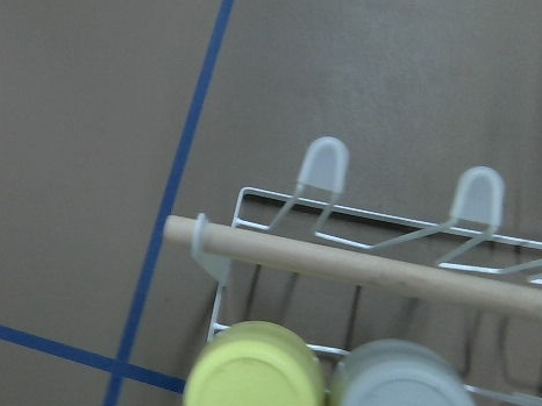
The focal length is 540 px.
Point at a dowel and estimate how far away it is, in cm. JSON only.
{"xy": [408, 279], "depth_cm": 21.4}
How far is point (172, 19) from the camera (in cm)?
44.9
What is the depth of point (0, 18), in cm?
46.9
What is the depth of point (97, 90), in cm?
44.4
